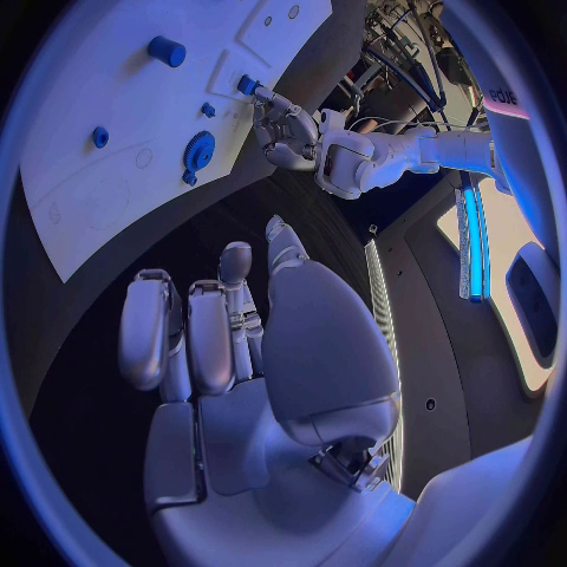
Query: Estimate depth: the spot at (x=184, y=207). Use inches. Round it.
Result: ~12 inches
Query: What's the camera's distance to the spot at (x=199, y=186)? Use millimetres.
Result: ~304 millimetres
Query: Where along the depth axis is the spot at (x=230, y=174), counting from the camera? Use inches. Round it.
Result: ~16 inches
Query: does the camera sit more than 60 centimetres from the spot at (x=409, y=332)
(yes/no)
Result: yes
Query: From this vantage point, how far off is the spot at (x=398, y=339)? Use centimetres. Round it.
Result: ~133 centimetres
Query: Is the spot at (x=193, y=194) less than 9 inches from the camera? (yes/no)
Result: no
